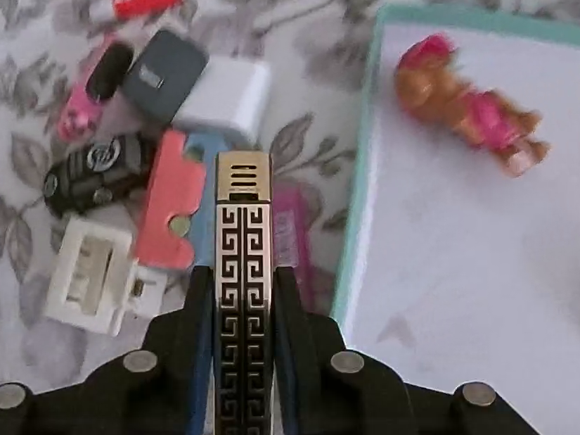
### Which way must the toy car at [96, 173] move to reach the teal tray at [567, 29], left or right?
right

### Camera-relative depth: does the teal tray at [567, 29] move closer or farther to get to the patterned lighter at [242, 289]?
closer

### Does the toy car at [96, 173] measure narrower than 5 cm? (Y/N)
Y

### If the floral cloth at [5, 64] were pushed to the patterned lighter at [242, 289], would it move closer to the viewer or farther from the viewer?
closer

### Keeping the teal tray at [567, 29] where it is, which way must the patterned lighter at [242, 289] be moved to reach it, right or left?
right

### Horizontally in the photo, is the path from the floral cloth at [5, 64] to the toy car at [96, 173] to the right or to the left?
right

